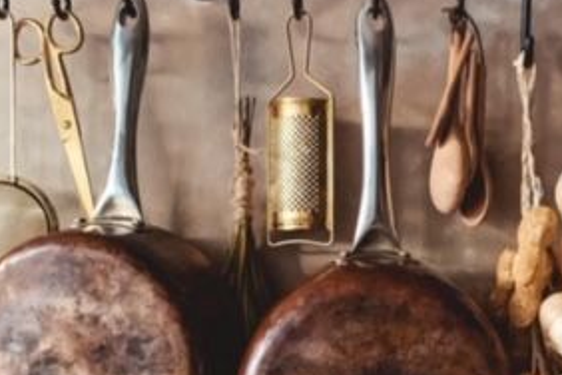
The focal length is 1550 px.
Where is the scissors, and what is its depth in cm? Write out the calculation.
Position in the image: (60, 90)
Endpoints: (40, 20), (90, 216)
Span in pixels = √((90 − 40)² + (216 − 20)²) = 202 px
Real span ≈ 15.8 cm
Distance = focal length × real span ÷ span in pixels = 1550 × 15.8 ÷ 202 = 121.2 cm
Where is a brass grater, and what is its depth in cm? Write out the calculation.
Position in the image: (299, 154)
Endpoints: (299, 244), (305, 12)
Span in pixels = √((305 − 299)² + (244 − 12)²) = 232 px
Real span ≈ 17.7 cm
Distance = focal length × real span ÷ span in pixels = 1550 × 17.7 ÷ 232 = 118.3 cm
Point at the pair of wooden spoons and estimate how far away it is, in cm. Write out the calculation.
Position in the image: (461, 130)
Endpoints: (461, 218), (463, 12)
Span in pixels = √((463 − 461)² + (218 − 12)²) = 206 px
Real span ≈ 15.7 cm
Distance = focal length × real span ÷ span in pixels = 1550 × 15.7 ÷ 206 = 118.1 cm
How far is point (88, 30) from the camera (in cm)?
124.1
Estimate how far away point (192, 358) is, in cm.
114.4
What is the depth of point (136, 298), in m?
1.139
